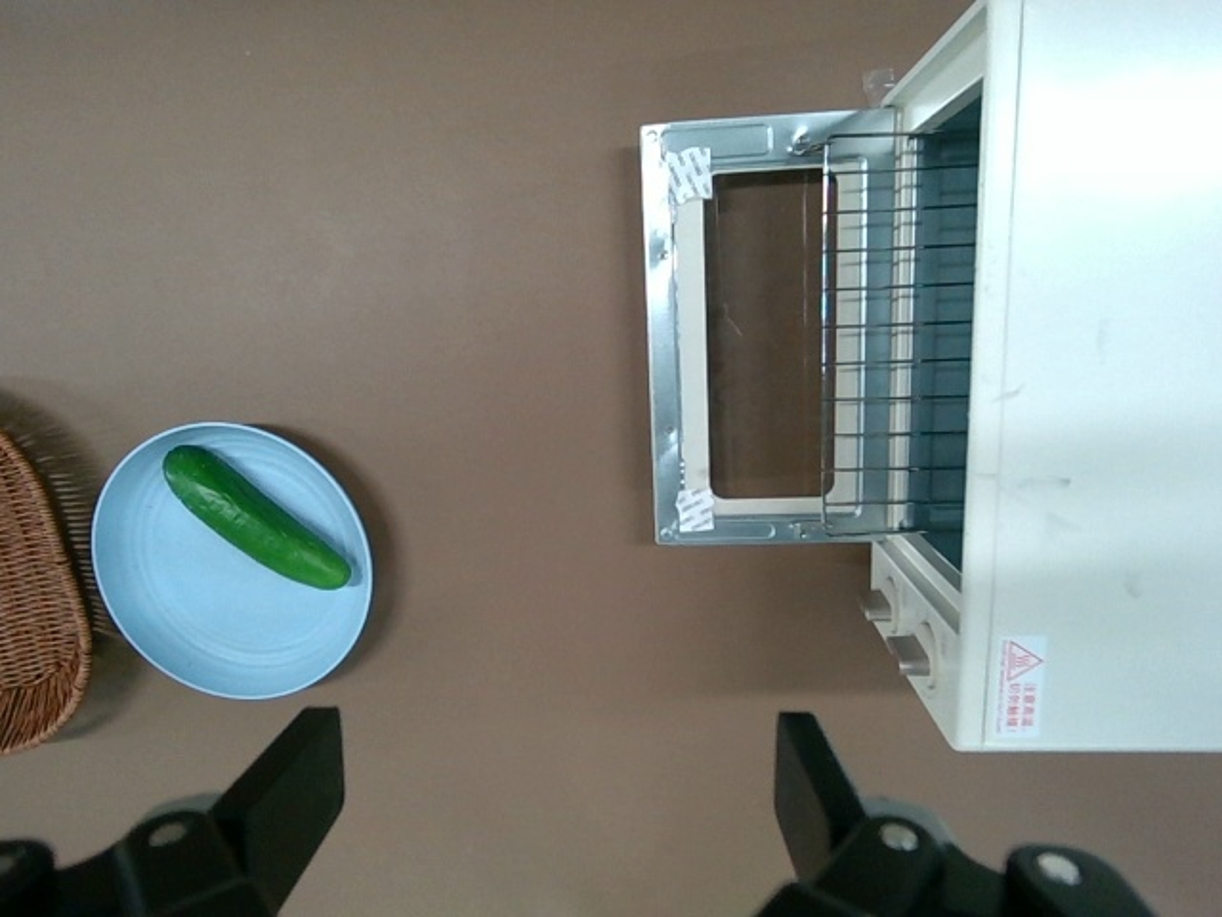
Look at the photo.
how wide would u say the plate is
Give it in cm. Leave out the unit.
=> 22.7
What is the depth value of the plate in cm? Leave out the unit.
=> 60.5
